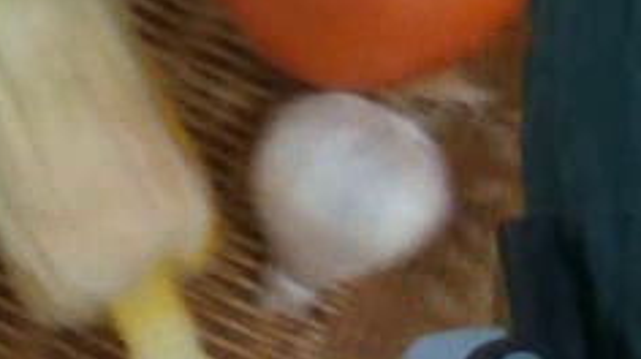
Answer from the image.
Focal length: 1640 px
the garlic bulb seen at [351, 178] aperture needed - 5 cm
